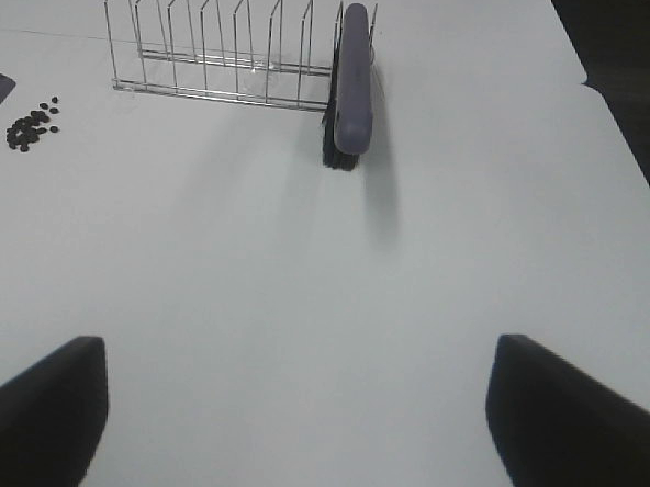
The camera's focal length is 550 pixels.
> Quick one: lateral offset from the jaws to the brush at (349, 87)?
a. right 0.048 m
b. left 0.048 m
a.
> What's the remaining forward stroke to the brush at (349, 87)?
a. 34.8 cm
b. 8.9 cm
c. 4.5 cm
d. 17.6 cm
a.
